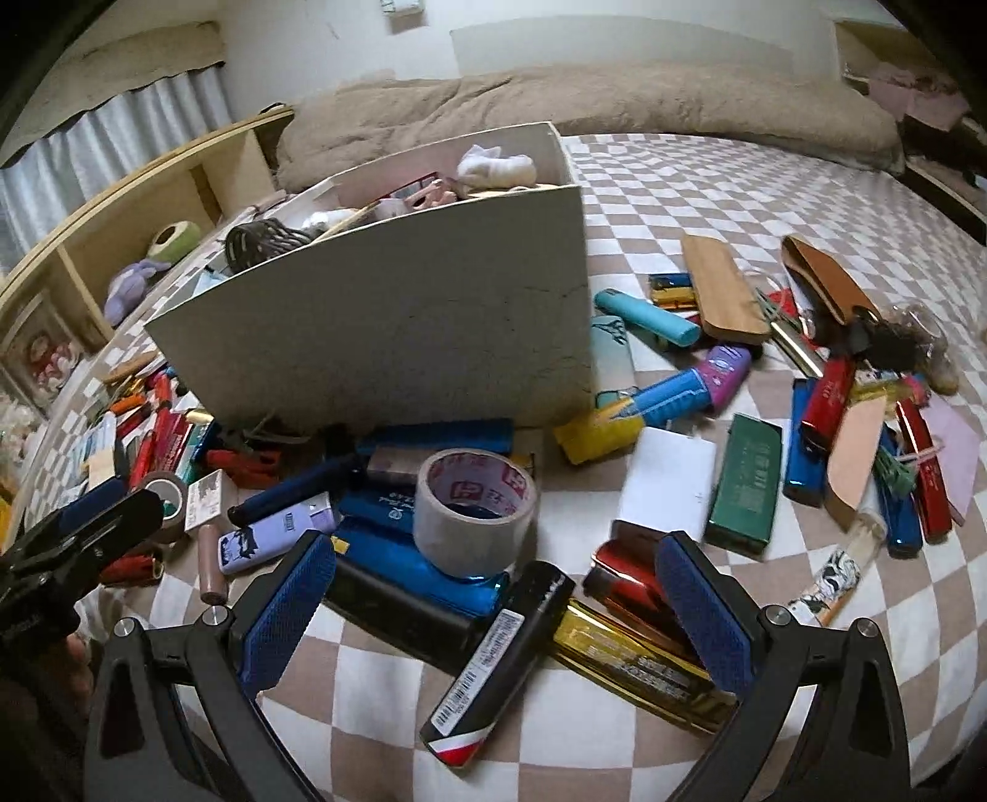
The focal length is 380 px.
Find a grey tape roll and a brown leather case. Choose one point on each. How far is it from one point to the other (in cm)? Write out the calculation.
Grey tape roll: pixel (474, 500), depth ≈ 16.3 cm
Brown leather case: pixel (807, 266), depth ≈ 18.7 cm
Difference in the image plane ≈ 27.3 cm
Depth difference = 18.7 − 16.3 = 2.4 cm
Straight-line distance = √(difference in the image plane² + depth difference²) = √(27.3² + 2.4²) = 27.4 cm
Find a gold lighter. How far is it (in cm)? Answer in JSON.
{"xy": [598, 647], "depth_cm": 10.9}
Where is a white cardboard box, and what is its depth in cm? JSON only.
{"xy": [447, 313], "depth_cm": 14.4}
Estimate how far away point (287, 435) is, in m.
0.210
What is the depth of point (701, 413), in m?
0.174
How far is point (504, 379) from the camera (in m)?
0.169
